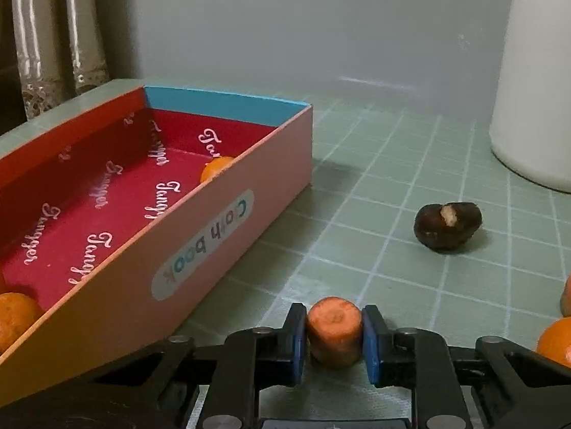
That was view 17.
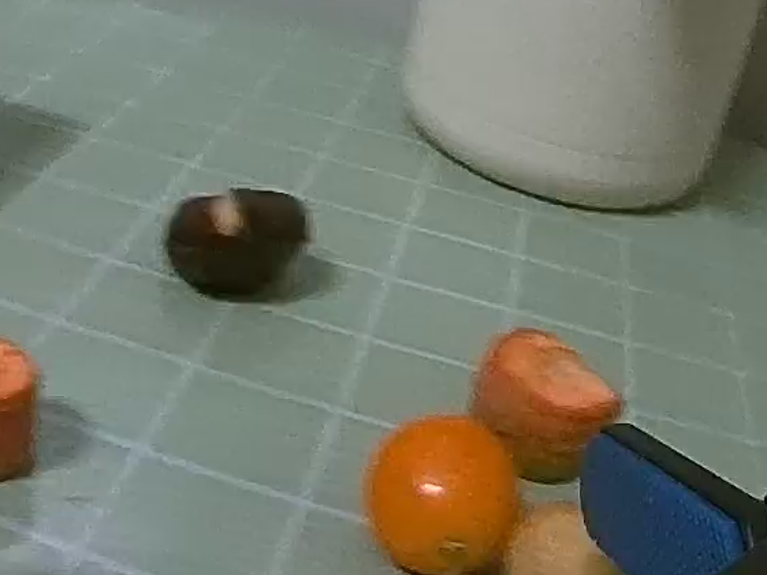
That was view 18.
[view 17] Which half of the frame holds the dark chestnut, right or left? right
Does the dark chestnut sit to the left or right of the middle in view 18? left
